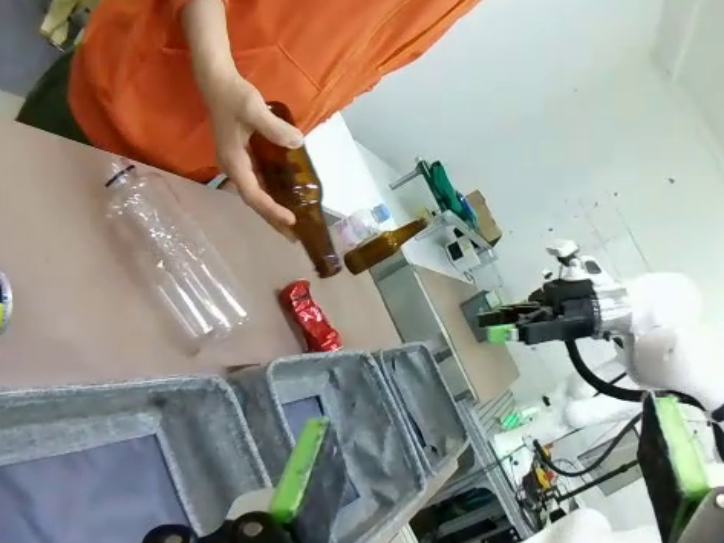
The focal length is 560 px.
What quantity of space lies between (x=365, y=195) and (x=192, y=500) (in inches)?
47.21

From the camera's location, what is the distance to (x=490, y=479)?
1.876 m

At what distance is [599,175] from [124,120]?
3.167m

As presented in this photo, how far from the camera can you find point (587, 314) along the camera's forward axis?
0.717 meters

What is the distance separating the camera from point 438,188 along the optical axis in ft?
6.825

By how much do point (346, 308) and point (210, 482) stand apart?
612mm

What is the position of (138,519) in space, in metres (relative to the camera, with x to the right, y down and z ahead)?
(-0.192, 0.209, 0.413)

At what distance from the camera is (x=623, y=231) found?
3.135 m

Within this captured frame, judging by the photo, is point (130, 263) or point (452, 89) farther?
point (452, 89)

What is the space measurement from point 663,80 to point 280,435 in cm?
361.0

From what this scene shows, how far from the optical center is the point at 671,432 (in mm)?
108

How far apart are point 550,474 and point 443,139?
2119 millimetres

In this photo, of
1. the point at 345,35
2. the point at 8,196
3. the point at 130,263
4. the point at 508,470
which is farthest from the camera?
the point at 508,470

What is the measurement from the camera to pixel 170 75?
65.1 cm

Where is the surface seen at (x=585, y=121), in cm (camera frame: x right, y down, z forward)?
(144.0, -97.8, 330.7)

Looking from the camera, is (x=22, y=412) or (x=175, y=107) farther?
(x=175, y=107)

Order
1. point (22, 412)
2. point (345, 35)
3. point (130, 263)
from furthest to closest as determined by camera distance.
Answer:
point (345, 35) > point (130, 263) > point (22, 412)

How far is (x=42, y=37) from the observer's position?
1755 mm

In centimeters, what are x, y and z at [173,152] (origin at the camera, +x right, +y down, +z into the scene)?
(-26.2, -16.4, 72.7)

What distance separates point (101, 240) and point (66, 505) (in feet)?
0.973

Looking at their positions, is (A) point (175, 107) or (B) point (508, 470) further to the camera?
(B) point (508, 470)

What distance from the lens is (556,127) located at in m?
3.388

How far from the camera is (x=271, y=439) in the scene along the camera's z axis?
52.1cm
